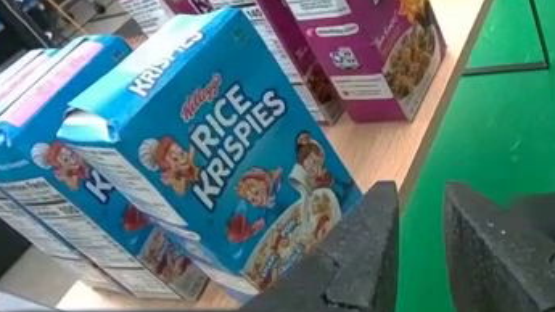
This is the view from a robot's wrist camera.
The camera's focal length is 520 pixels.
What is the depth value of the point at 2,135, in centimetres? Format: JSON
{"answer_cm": 23}
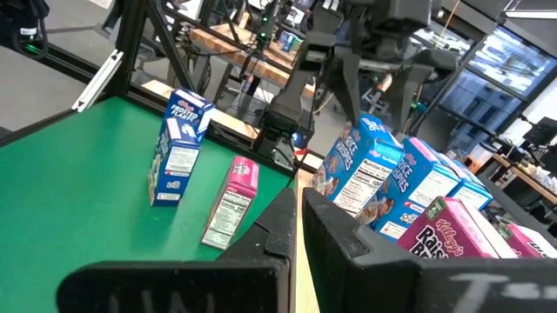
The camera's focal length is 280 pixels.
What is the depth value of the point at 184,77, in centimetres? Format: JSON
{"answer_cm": 61}
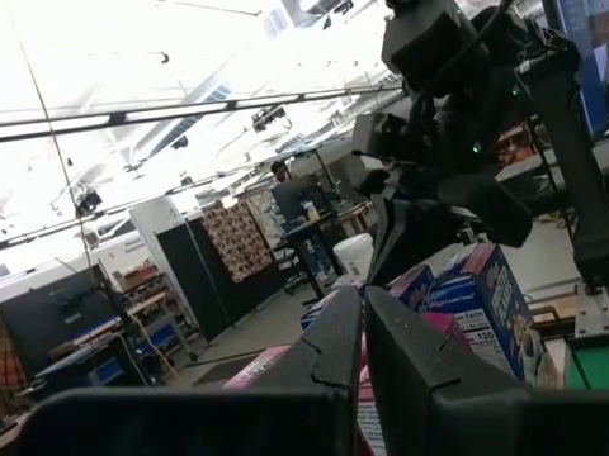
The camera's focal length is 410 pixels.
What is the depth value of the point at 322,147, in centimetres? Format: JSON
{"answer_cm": 521}
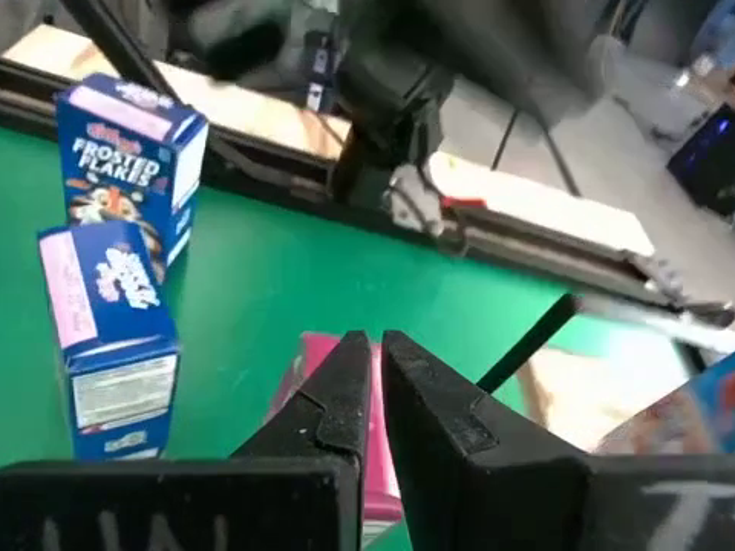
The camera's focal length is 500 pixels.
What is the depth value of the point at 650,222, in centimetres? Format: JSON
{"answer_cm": 263}
